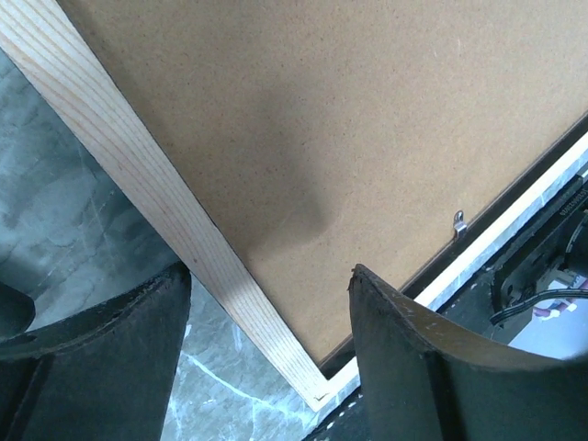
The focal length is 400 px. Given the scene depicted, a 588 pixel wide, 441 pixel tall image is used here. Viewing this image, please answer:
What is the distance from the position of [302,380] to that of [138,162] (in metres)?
0.13

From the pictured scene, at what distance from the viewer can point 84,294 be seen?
132 mm

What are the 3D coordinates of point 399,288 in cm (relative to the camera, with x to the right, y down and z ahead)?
(5.8, 3.7, 21.8)

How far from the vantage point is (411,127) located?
0.17 meters

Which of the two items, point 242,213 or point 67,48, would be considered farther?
point 242,213

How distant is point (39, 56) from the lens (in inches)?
3.35

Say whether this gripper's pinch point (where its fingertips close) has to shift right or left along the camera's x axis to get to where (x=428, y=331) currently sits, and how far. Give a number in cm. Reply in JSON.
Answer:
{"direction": "right", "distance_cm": 3.8}

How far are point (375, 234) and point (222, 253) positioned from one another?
83mm

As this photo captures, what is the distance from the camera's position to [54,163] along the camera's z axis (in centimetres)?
11.2

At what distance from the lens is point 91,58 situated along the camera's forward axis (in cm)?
9.1

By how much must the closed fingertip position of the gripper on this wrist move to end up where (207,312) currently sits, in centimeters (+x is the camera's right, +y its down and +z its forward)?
(-2.7, 2.0, 1.6)

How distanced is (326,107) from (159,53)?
6.1 cm

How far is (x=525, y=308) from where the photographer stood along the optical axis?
1.078 feet

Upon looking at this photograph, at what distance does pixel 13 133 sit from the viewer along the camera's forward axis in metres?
0.10

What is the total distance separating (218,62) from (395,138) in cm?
8.5

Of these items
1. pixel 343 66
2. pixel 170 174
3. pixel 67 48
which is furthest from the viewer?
pixel 343 66

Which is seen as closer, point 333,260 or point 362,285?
point 362,285

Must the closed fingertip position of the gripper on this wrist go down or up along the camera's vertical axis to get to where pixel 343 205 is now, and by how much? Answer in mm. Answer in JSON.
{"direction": "up", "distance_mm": 25}

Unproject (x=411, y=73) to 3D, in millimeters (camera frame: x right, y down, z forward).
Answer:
(47, -59, 160)

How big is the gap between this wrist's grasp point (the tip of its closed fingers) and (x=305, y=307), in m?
0.04

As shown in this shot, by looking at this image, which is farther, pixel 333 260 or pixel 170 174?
pixel 333 260

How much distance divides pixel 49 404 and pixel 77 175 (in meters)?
0.08

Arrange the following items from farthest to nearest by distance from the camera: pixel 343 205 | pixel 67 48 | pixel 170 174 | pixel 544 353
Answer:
pixel 544 353, pixel 343 205, pixel 170 174, pixel 67 48

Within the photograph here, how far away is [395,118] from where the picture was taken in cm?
16.5

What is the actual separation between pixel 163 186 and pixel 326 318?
0.11 m

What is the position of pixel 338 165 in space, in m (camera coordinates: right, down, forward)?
(0.018, -0.022, 0.158)

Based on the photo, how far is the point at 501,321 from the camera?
326 mm
